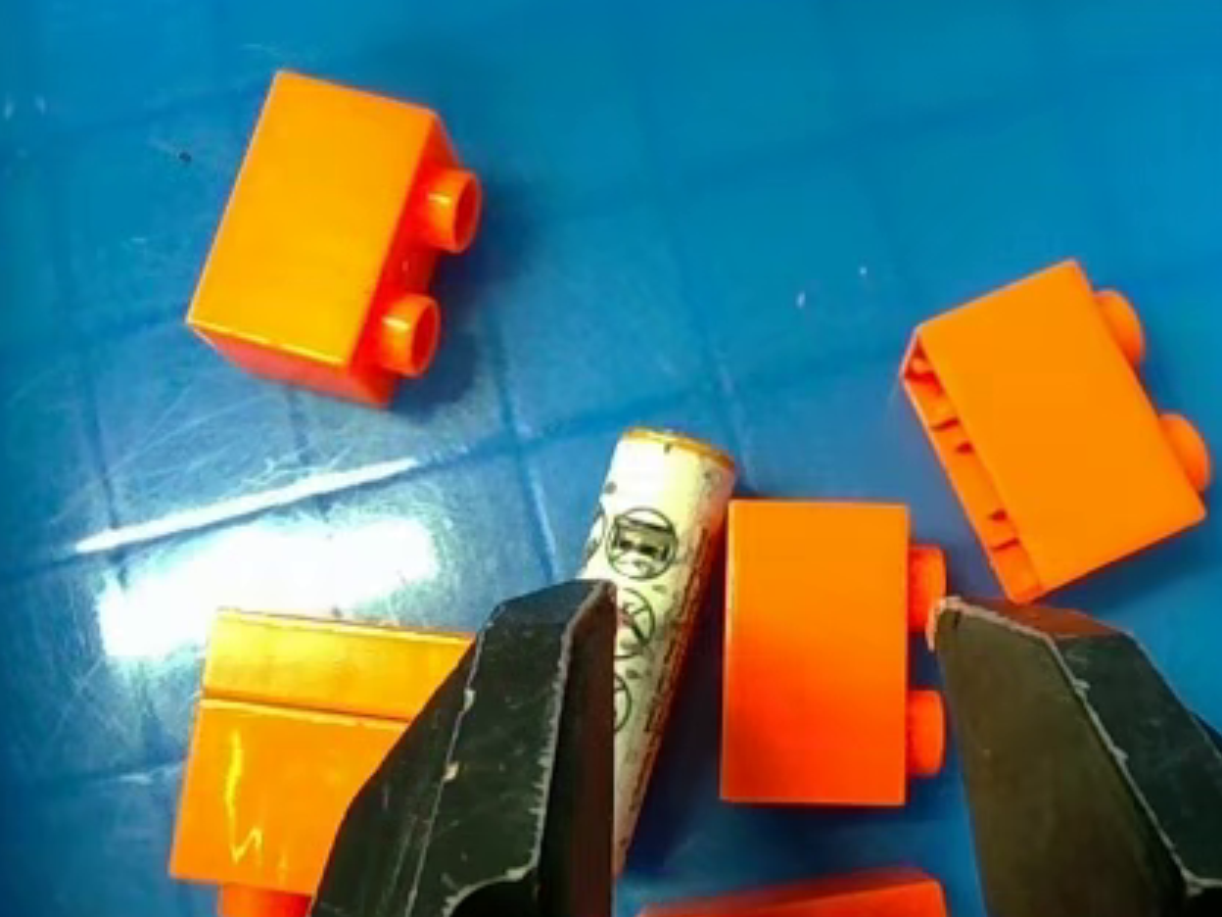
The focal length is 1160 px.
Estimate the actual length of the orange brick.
About 3.0 cm

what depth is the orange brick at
About 11.4 cm

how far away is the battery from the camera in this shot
About 11.6 cm

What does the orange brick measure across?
About 1.8 cm

